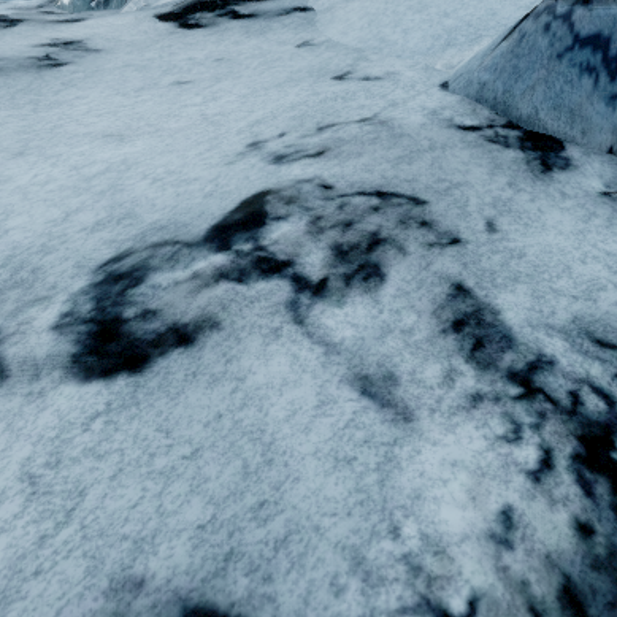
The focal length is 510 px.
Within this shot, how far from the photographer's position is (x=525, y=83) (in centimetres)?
229

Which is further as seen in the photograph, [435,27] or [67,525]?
[435,27]

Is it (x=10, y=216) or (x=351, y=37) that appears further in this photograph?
(x=351, y=37)

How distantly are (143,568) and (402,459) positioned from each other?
1.61 ft

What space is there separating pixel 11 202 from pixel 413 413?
196 centimetres

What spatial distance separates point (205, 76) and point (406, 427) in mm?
3590

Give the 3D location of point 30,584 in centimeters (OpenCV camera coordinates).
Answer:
(-47, 47, 91)

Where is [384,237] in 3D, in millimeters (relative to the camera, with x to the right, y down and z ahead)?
(242, -225, 1565)

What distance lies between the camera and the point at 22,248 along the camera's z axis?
183 cm

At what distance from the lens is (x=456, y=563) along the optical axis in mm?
829

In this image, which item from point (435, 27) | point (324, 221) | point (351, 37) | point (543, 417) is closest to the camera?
point (543, 417)

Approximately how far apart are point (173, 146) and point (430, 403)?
2.03 metres

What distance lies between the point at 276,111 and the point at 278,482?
94.3 inches

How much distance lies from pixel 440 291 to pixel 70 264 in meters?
1.17

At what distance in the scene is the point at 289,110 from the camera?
112 inches

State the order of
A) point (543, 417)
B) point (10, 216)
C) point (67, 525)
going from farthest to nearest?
point (10, 216)
point (543, 417)
point (67, 525)

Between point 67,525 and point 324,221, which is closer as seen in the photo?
point 67,525

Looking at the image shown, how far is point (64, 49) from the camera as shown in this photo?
4707 millimetres

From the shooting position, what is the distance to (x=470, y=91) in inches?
101

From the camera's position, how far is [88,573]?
91 centimetres

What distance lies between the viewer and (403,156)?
6.66 ft

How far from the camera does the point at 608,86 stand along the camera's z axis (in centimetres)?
212

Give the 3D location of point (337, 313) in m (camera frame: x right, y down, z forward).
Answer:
(0.08, 0.01, 1.31)
